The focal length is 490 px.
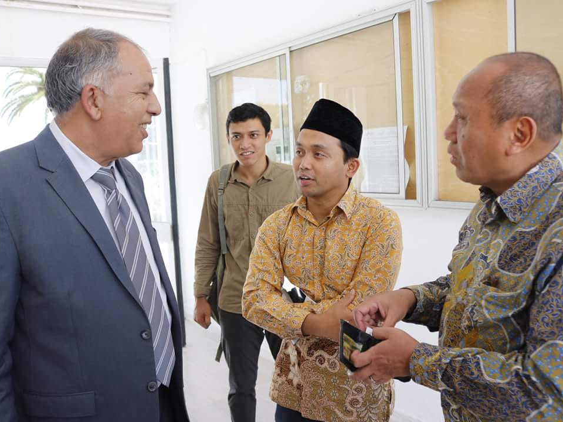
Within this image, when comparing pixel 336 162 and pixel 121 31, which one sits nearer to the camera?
pixel 336 162

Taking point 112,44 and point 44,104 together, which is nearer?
point 112,44

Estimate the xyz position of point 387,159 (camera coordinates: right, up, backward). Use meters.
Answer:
(0.65, 0.31, -2.99)

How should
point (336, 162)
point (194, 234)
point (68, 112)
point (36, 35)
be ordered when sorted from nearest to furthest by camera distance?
point (68, 112) < point (336, 162) < point (36, 35) < point (194, 234)

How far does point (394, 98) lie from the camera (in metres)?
2.89

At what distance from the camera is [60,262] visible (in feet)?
4.05

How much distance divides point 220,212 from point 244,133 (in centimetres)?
47

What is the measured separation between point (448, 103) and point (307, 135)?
1.20 meters

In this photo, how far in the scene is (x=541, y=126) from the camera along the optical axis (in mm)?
1035

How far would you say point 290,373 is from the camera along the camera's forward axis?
1.66 m

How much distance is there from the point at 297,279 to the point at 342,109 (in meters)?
0.63

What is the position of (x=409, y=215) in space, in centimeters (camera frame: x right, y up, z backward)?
(77, -3, -295)

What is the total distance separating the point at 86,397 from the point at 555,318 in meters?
1.12

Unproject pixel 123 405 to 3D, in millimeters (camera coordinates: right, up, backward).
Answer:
(-436, -538, -1334)

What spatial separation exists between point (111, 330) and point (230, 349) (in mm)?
1402

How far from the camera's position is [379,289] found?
156cm

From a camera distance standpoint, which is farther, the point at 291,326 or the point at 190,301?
the point at 190,301

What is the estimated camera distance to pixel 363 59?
3062 mm

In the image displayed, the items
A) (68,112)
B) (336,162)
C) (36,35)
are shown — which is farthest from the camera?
(36,35)

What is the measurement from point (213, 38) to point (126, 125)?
3.51 m

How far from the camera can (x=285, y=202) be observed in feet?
8.87

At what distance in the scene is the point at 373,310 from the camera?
54.5 inches

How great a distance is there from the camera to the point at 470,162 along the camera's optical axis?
3.70ft
